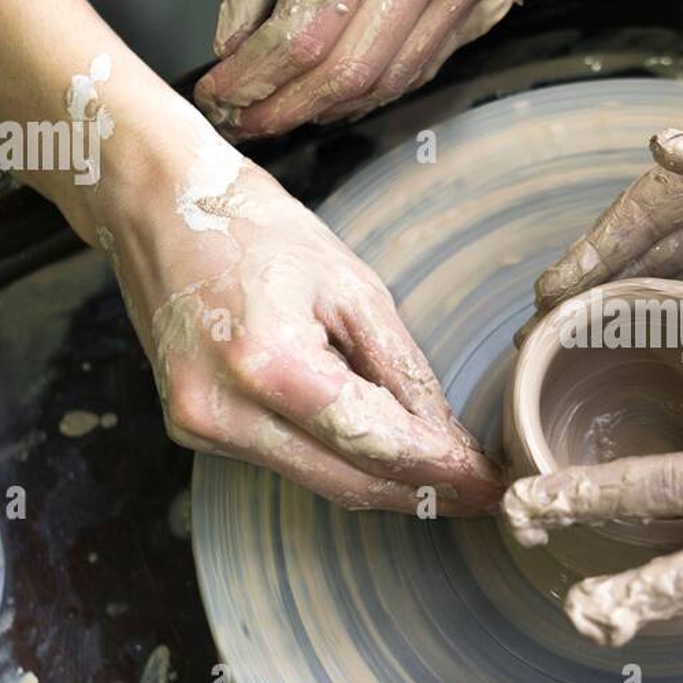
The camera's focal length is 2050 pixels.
1. Need depth of the clay pot at pixel x=626, y=398 from the camera.
70.0 centimetres.
2. From this vantage point, how far off is the pottery wheel at pixel x=501, y=664?
68.3 centimetres.
3. Measure the straight-line distance from the pottery wheel at pixel x=501, y=664 to the clay pot at pixel x=626, y=398.
9.9 centimetres.
4. Calculate the distance from the spot at pixel x=289, y=279 to the spot at pixel x=467, y=186.
11.4 centimetres.
5. The spot at pixel x=445, y=290 — depth?
72.2 centimetres.
6. is the spot at pixel x=289, y=279 behind the spot at pixel x=467, y=186 depth-wise
Answer yes or no.
No.
7. At what distance from the camera does the spot at pixel x=66, y=449 appear?
70.7 centimetres.
